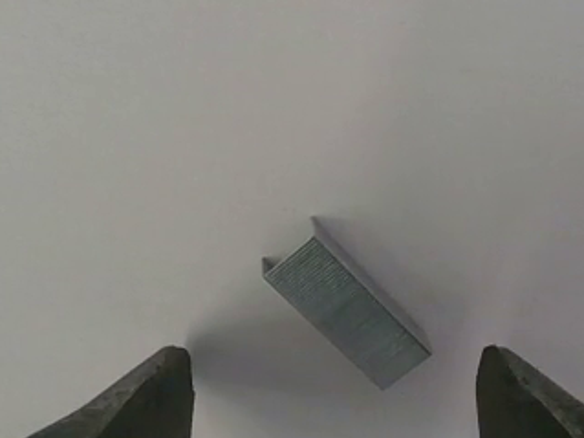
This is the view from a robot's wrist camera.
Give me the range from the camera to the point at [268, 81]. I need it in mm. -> 134 millimetres
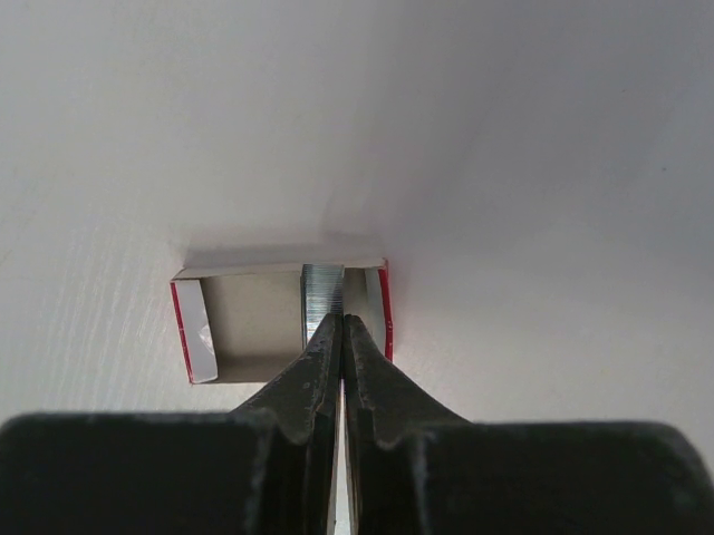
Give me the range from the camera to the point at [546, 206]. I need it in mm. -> 147 millimetres
